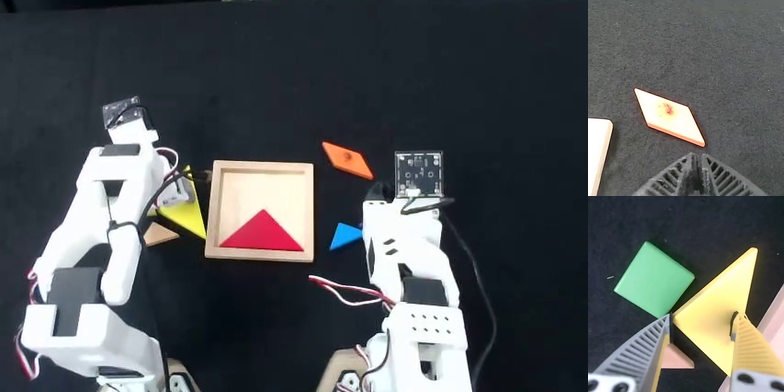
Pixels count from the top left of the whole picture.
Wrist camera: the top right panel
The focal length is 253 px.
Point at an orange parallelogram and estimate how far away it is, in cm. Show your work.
Pixel: (669, 116)
Edges: (664, 132), (675, 102)
Span in pixels = sqrt((675 - 664)^2 + (132 - 102)^2) = 32 px
True span ≈ 2.6 cm
Distance from the camera = focal length * true span / span in pixels = 253 * 2.6 / 32 = 20.6 cm
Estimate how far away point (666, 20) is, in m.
0.265
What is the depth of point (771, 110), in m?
0.220
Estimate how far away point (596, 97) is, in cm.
21.3
